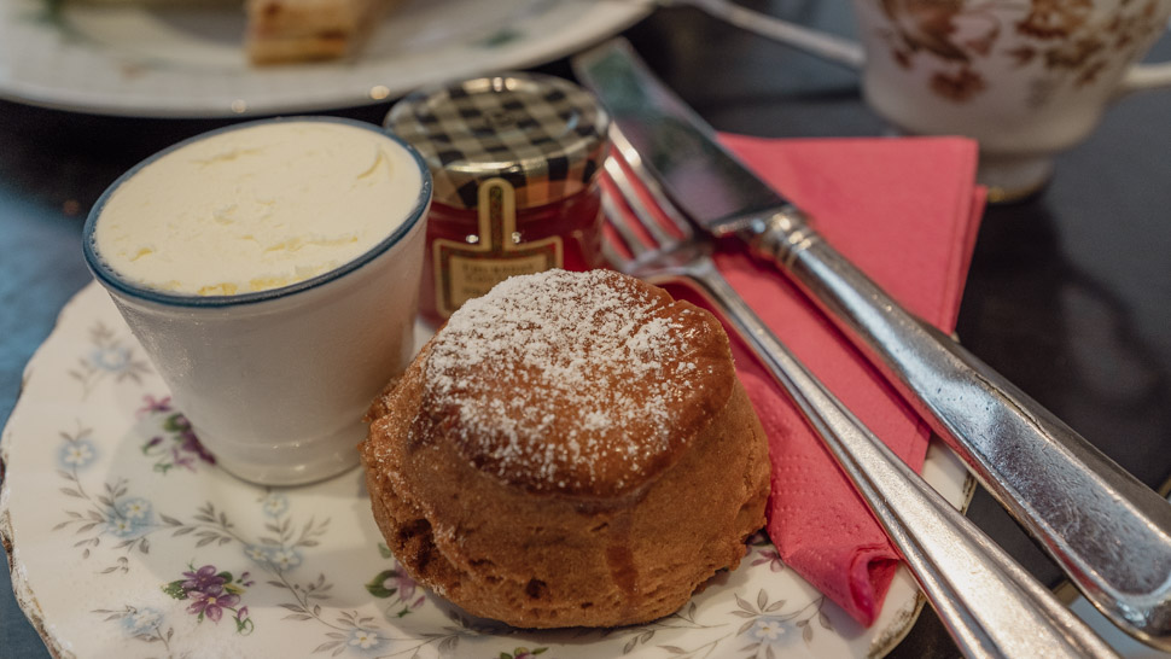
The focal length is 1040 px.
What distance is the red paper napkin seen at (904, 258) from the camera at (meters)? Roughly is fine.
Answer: 0.23 meters
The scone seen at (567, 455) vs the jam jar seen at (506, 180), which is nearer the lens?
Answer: The scone
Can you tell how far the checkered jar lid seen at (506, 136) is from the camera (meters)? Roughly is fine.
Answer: 0.22 meters
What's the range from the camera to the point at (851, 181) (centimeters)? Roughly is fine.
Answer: 26 centimeters
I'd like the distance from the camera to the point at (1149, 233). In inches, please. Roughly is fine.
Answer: 11 inches
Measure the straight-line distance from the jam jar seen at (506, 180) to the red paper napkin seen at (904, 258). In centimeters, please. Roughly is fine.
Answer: 9 centimeters
